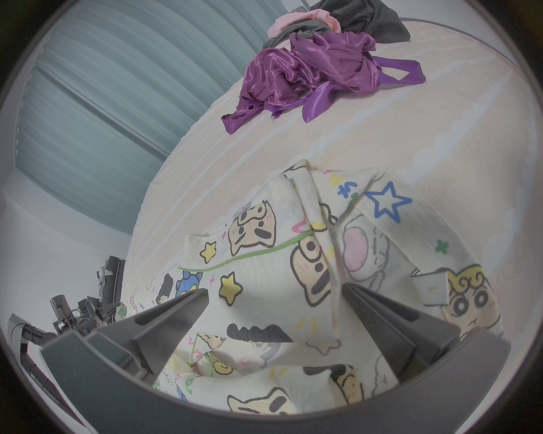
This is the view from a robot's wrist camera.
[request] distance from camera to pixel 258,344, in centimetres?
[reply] ~8.6 cm
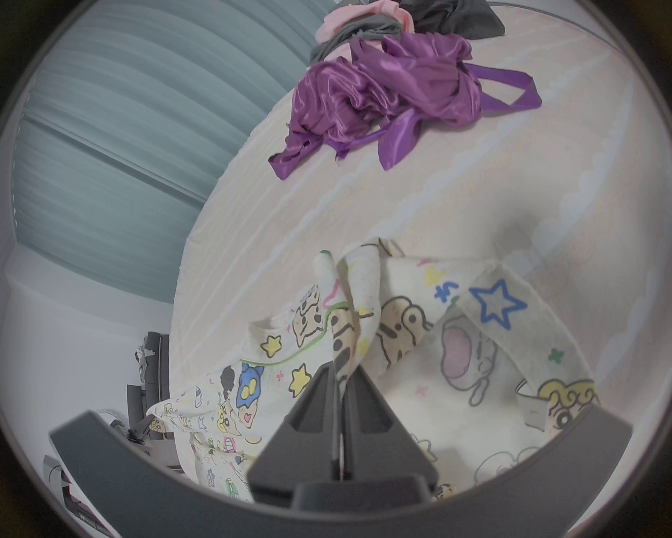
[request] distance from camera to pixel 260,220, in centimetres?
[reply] ~27.9 cm
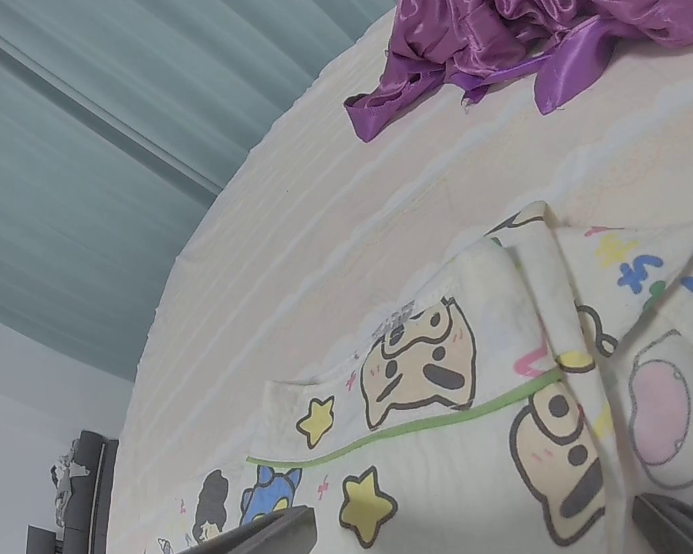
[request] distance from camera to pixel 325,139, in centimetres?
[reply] ~46.2 cm
